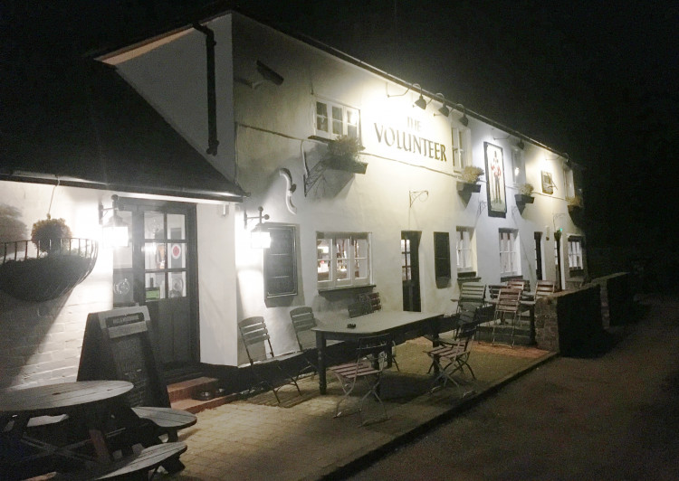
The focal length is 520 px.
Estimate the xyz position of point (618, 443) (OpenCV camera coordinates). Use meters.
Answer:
(2.93, 2.14, 5.42)

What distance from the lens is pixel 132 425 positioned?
4664 mm

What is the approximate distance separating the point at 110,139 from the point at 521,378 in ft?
23.6

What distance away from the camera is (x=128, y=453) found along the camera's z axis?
461 cm

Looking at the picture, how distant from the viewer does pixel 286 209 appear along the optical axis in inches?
333

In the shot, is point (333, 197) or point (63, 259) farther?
point (333, 197)

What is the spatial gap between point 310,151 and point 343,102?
1.51 metres

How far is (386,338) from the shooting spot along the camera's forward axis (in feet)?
21.2

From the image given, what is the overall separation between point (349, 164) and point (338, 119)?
3.26ft

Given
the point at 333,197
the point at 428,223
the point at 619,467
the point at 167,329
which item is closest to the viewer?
the point at 619,467

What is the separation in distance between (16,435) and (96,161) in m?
3.11

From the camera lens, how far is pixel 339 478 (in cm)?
471

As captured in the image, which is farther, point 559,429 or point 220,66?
point 220,66

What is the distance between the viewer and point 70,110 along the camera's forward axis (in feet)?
23.1

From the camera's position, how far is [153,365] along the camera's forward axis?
219 inches

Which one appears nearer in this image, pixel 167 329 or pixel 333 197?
pixel 167 329

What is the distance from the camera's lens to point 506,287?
42.4 feet

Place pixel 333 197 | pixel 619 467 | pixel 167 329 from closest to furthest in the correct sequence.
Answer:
pixel 619 467 → pixel 167 329 → pixel 333 197

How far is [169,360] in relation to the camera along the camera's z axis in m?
7.39

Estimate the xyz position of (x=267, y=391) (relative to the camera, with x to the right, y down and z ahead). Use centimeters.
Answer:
(-107, 225, 769)

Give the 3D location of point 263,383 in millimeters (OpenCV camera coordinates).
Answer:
(-1128, 2140, 7691)

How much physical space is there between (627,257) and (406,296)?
65.3 feet

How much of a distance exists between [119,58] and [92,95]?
1.43m
